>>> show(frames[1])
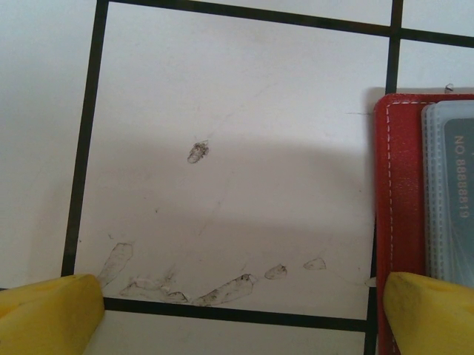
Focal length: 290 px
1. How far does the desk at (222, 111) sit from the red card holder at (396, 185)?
Around 0.061 m
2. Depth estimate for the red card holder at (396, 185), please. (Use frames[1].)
Around 0.093 m
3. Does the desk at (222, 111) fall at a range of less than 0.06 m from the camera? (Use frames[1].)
No
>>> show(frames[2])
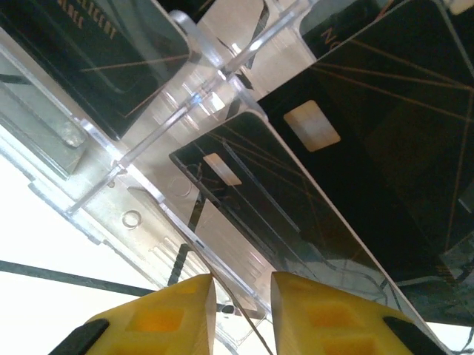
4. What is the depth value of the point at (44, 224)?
Around 0.110 m
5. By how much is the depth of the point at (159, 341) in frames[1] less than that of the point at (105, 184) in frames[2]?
0.023 m
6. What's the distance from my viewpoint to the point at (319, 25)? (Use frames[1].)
Around 0.099 m
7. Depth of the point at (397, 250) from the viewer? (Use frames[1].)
Around 0.092 m
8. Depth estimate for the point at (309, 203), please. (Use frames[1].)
Around 0.097 m
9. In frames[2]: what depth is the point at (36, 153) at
Around 0.107 m
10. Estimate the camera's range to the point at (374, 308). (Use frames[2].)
Around 0.066 m
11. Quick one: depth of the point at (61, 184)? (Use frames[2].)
Around 0.110 m
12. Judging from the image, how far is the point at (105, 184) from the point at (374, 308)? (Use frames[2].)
Around 0.100 m
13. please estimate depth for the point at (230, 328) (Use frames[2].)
Around 0.139 m
